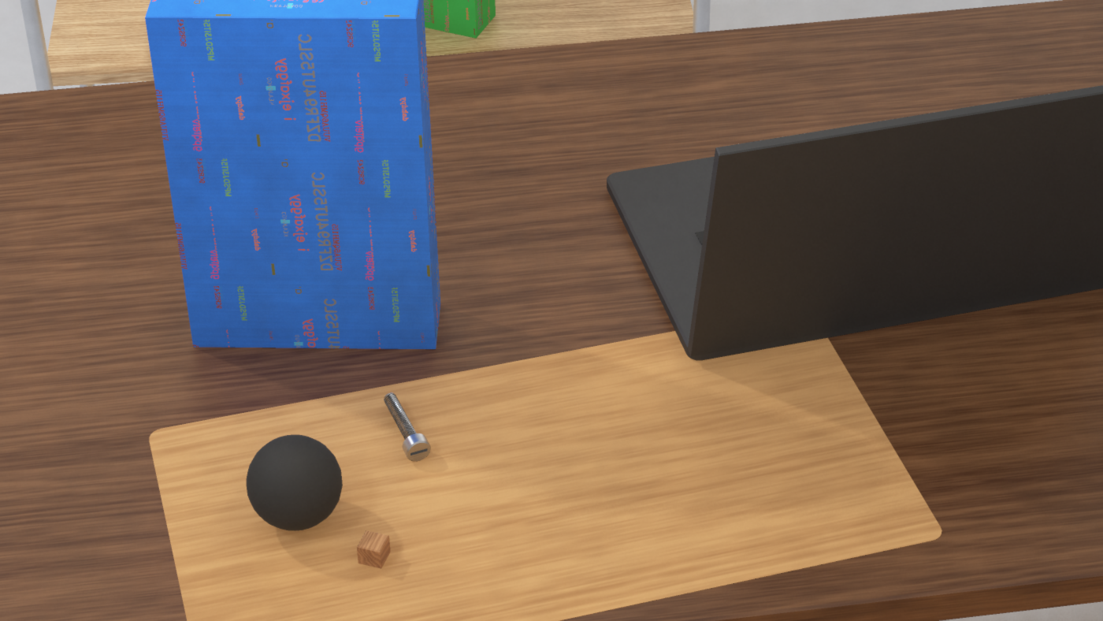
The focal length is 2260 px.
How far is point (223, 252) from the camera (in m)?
1.683
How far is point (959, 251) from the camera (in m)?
1.695
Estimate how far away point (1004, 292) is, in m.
1.752
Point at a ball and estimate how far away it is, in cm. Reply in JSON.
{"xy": [294, 482], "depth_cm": 153.8}
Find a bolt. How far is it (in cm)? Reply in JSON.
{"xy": [413, 440], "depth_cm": 162.6}
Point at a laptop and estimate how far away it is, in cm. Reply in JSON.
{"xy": [873, 223], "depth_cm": 164.3}
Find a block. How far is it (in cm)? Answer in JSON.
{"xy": [373, 549], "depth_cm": 154.2}
